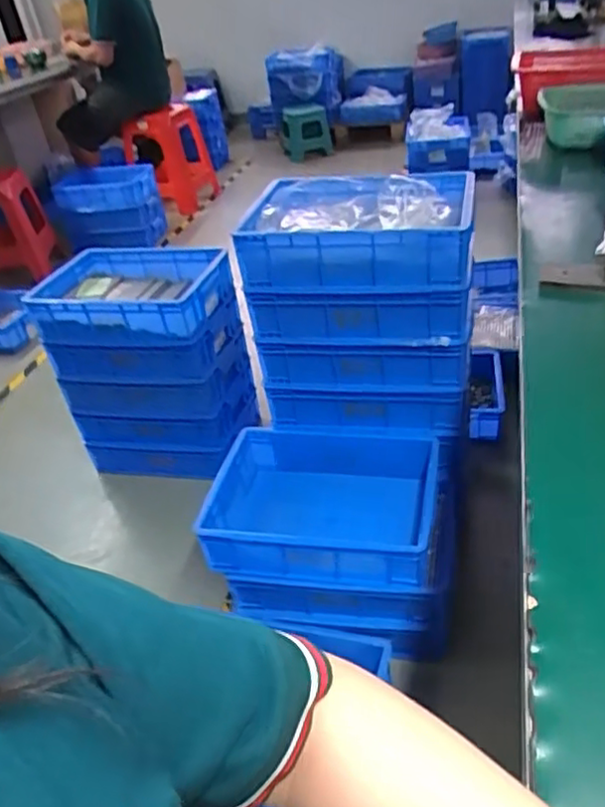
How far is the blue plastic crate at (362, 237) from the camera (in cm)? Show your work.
Edge pixels: (232, 237), (473, 230)
True size ≈ 44.3 cm
Size in pixels = sqrt((473 - 232)^2 + (237 - 230)^2) = 241 px
Focal length ≈ 650 px
Distance = focal length * true size / size in pixels = 650 * 44.3 / 241 = 119.5 cm
